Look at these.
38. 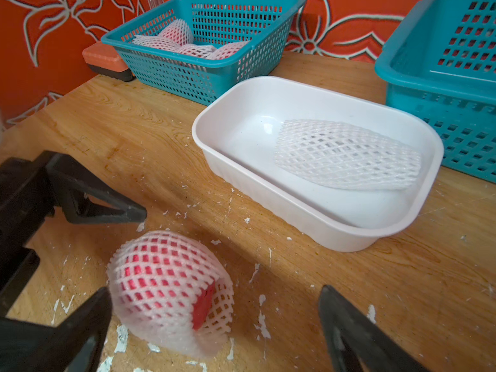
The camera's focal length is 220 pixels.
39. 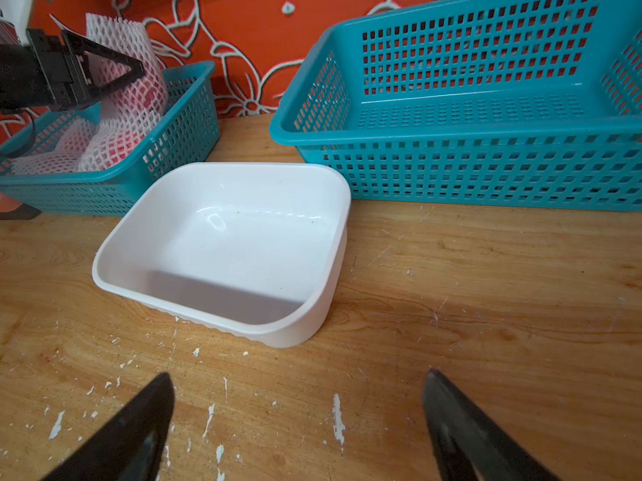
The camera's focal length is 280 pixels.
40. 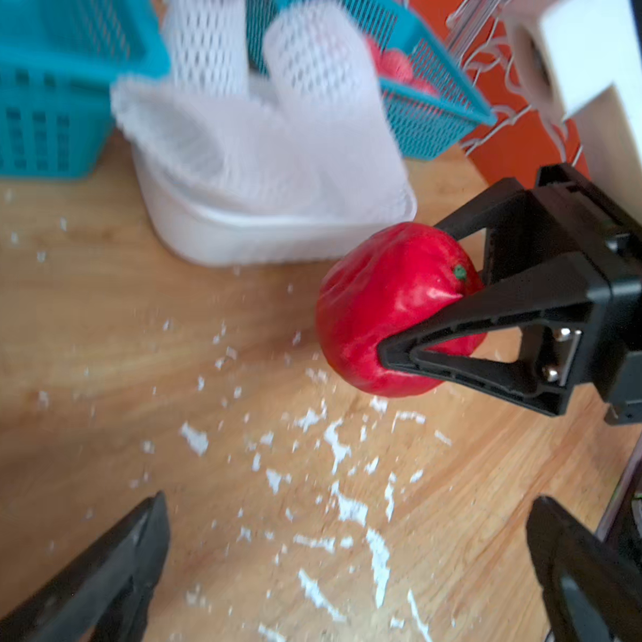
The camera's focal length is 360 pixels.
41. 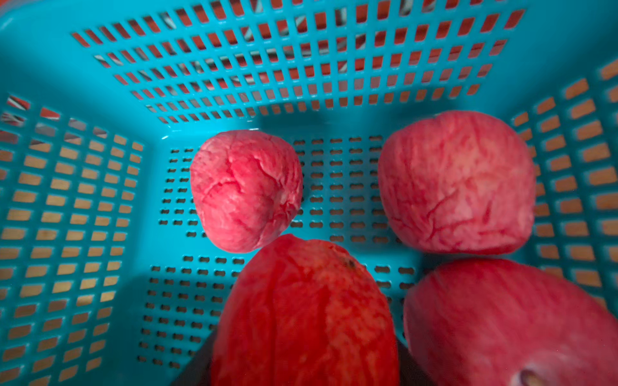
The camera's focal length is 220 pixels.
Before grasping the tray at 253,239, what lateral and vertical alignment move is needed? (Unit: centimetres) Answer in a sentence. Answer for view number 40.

Centering the claw on the tray at 253,239 means moving it 7.0 centimetres to the left and 1.4 centimetres up.

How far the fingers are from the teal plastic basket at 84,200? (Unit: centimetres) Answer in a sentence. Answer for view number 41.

The teal plastic basket at 84,200 sits 18.1 centimetres from the gripper's fingertips.

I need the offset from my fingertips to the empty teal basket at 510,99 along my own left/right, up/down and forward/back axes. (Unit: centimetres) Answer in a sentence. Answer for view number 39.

Along the gripper's own axes, the empty teal basket at 510,99 is offset from the fingertips by 27.4 centimetres to the right, 6.8 centimetres up and 33.3 centimetres forward.

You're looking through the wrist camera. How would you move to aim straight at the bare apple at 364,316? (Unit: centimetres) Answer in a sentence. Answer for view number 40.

Lining the jaws up with the bare apple at 364,316 requires a translation of 0.6 centimetres to the right and 0.9 centimetres up.

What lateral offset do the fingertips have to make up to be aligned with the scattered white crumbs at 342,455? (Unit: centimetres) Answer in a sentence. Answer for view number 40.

Centering the tool tip on the scattered white crumbs at 342,455 calls for a sideways translation of 0.5 centimetres to the left.

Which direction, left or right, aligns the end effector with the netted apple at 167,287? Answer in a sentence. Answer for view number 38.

Compared with the jaws, the netted apple at 167,287 is off to the left.

